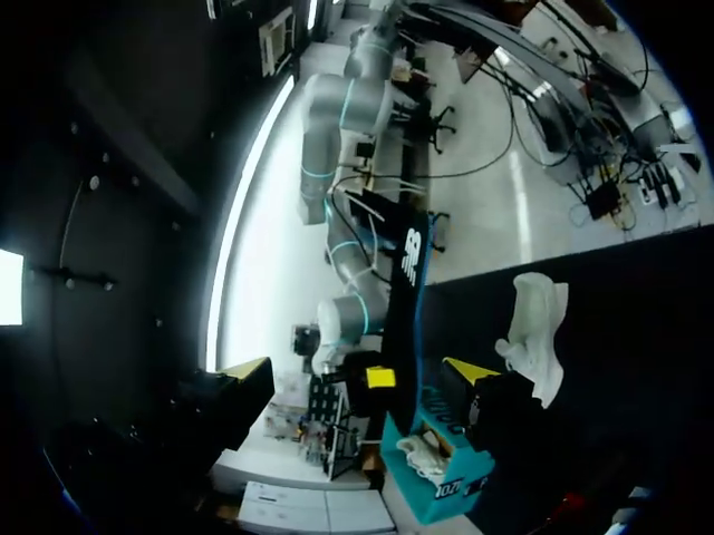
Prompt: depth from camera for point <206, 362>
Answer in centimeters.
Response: 238 centimeters

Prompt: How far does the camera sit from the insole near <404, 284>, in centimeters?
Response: 25 centimeters

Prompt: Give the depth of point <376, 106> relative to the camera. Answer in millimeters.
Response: 361 millimeters

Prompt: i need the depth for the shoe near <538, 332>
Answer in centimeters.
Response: 31 centimeters

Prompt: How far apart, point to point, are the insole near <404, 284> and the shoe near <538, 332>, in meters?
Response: 0.28 meters

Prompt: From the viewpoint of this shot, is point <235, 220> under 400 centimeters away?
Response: Yes

